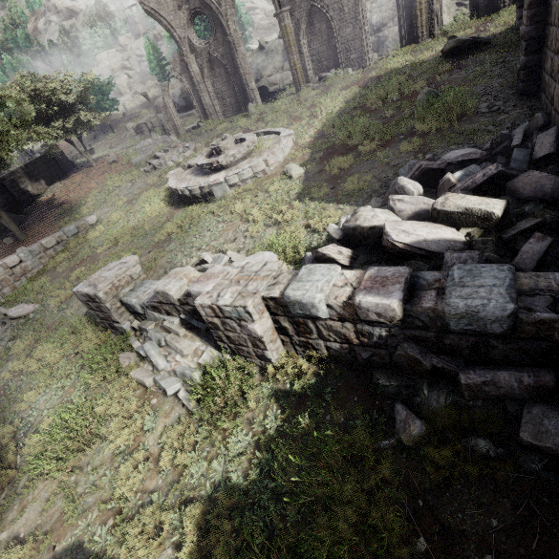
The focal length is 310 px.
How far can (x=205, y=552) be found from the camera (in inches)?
157

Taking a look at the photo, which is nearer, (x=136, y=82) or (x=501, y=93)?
(x=501, y=93)

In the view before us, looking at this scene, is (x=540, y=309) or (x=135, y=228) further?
(x=135, y=228)

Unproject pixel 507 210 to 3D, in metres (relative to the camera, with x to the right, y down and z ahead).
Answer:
(3.65, -1.10, 4.80)

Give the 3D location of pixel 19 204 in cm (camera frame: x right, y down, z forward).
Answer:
(-2162, -622, 2586)

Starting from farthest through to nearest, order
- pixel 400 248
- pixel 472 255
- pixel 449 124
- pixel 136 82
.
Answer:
pixel 136 82, pixel 449 124, pixel 400 248, pixel 472 255

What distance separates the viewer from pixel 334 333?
4.81 m

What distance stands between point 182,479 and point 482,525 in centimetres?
406

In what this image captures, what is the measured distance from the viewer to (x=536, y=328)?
323 cm

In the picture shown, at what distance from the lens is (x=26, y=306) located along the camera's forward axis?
12.0 meters

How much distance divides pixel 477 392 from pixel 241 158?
12583 mm

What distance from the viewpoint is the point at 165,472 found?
508 centimetres

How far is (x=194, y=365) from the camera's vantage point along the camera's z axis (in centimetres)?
636

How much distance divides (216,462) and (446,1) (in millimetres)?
35952

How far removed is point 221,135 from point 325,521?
21.8 metres

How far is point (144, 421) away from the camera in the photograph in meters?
5.94

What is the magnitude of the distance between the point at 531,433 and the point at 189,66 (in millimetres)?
28308

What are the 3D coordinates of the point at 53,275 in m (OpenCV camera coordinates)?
(-10.06, -0.18, 13.88)

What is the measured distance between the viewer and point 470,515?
3332 millimetres

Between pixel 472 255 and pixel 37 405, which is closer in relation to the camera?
pixel 472 255

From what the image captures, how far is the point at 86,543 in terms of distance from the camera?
4.82 metres

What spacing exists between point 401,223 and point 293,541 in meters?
4.90

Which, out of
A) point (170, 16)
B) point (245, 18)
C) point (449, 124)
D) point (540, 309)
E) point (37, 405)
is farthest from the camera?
point (245, 18)
